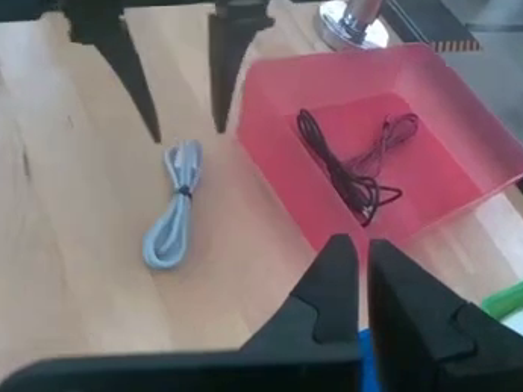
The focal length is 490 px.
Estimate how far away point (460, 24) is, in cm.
298.2
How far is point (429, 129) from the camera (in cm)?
56.9
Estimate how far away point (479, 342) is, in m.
0.07
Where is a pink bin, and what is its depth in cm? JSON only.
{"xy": [464, 158], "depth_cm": 54.8}
